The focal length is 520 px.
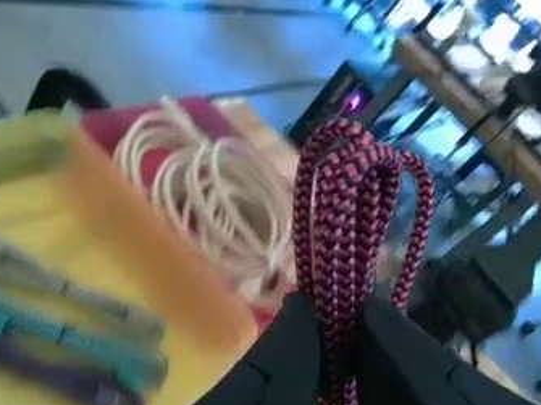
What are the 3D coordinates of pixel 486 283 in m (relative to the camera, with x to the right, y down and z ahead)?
(0.207, 0.078, 0.489)

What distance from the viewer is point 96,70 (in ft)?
7.12

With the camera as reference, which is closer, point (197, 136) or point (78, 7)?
point (197, 136)

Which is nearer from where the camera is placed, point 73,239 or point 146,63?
point 73,239

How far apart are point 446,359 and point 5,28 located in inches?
90.72

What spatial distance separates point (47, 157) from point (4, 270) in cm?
11.6

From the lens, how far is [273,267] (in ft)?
1.56

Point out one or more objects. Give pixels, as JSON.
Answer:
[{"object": "looped magenta cable", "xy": [346, 258]}]

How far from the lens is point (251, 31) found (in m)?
3.35

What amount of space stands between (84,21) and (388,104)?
4.627 feet

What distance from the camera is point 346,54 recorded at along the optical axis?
4.09m

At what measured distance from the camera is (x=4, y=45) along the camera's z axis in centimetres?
194.8

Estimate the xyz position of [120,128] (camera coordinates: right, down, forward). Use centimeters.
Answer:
(-13.6, -6.7, 48.4)

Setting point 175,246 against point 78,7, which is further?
point 78,7

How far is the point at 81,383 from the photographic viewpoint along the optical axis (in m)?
0.36

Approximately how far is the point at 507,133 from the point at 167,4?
2040 millimetres

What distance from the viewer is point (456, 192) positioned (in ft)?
9.66

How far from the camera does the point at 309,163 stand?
102mm
